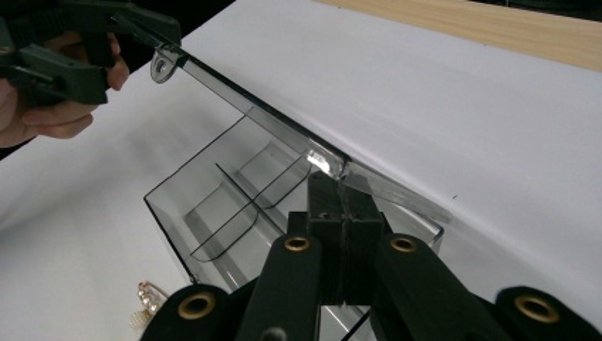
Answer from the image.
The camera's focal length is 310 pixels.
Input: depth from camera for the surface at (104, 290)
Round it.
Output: The depth of the surface at (104, 290) is 26 centimeters.
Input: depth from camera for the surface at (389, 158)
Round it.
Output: The depth of the surface at (389, 158) is 25 centimeters.
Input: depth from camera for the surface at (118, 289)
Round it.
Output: The depth of the surface at (118, 289) is 25 centimeters.
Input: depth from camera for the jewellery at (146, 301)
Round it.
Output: The depth of the jewellery at (146, 301) is 24 centimeters.
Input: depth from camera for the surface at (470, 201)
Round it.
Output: The depth of the surface at (470, 201) is 22 centimeters.
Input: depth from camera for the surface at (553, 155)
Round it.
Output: The depth of the surface at (553, 155) is 22 centimeters.
